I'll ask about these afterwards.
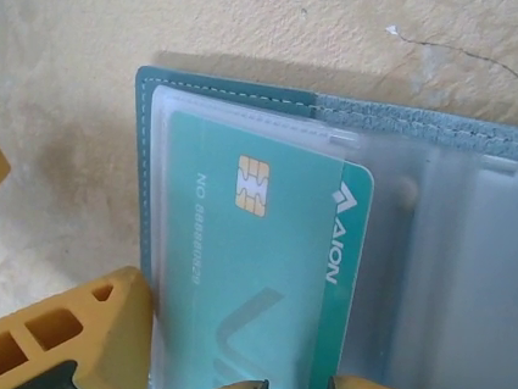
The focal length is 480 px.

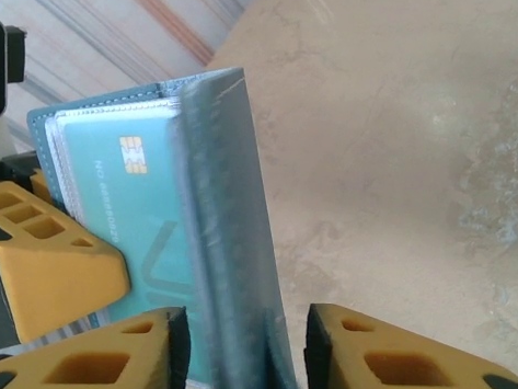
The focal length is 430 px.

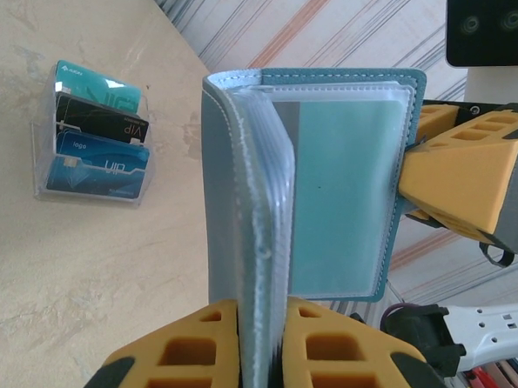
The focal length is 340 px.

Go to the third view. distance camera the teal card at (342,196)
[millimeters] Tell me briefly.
127 mm.
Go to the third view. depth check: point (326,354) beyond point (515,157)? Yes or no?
No
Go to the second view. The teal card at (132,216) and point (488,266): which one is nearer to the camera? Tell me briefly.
The teal card at (132,216), by the look of it.
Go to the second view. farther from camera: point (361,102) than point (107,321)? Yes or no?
Yes
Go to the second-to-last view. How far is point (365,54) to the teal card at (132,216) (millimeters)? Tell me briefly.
About 431 mm, straight-line.
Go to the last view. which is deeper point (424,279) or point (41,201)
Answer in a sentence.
It's point (424,279).
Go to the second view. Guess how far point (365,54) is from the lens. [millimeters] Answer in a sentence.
The depth is 492 mm.
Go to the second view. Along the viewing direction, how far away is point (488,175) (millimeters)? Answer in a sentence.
It's roughly 337 mm from the lens.
